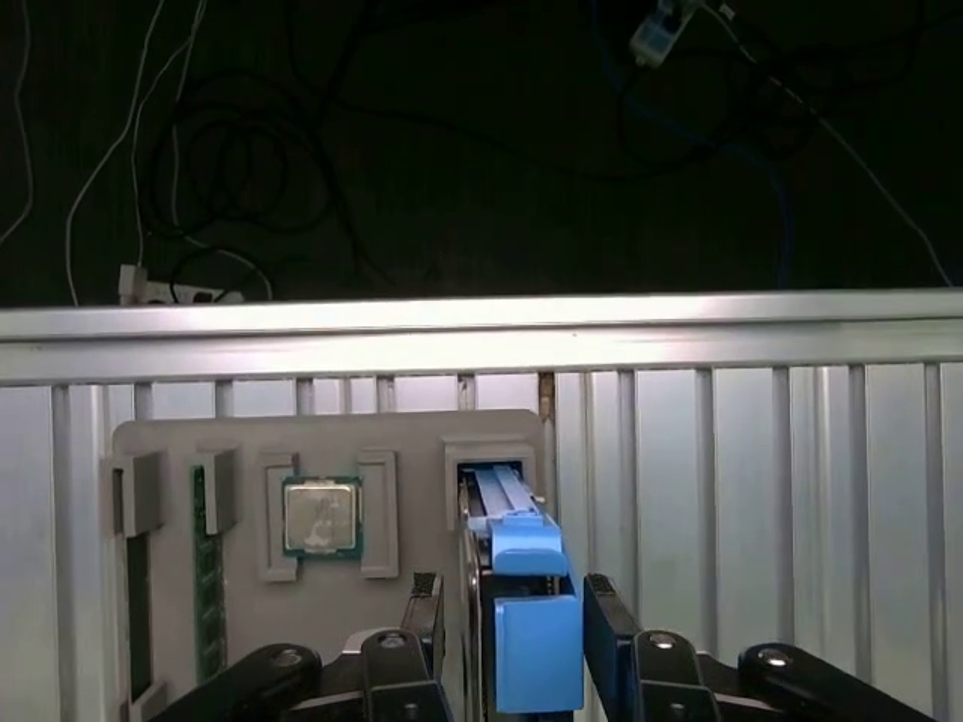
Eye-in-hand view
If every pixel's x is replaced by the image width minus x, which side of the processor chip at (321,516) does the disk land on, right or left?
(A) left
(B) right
A
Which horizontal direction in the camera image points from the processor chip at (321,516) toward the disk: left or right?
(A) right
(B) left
A
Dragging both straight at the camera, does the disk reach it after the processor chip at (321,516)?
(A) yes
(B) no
B
